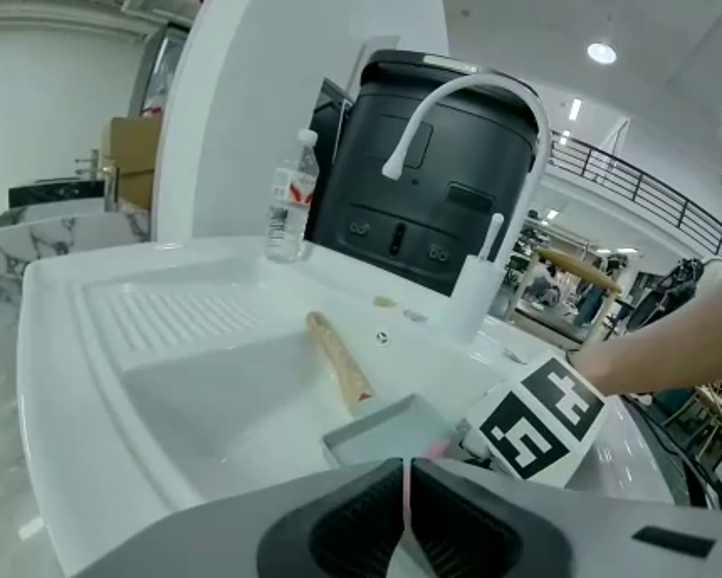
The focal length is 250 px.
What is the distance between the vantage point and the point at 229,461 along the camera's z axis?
0.227 m

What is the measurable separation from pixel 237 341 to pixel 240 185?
1.159ft

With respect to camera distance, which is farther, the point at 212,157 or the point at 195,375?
the point at 212,157

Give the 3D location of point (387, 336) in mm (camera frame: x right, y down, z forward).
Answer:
(37, 68, 358)

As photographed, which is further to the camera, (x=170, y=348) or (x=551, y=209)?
(x=551, y=209)

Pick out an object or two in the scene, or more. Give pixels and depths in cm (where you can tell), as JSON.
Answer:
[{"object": "ribbed drainboard", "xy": [185, 313], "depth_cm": 29.6}, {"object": "white faucet", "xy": [539, 116], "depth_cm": 24.5}, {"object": "wooden handle", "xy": [341, 358], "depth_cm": 33.8}, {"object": "water bottle", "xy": [291, 200]}]

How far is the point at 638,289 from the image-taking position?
3.357m

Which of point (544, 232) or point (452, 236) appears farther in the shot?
point (544, 232)

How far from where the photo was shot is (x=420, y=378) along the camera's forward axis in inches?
13.14

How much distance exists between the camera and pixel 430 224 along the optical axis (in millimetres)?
649

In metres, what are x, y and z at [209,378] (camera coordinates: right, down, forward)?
(-0.160, 0.086, 0.239)

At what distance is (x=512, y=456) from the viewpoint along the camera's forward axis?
125mm

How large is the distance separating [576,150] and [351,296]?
20.544 feet

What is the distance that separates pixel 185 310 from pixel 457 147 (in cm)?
66.6

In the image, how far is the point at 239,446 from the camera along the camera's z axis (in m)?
0.249

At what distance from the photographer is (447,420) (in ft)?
1.027

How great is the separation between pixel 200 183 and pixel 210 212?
5.6 cm

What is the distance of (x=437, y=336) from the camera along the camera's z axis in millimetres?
330
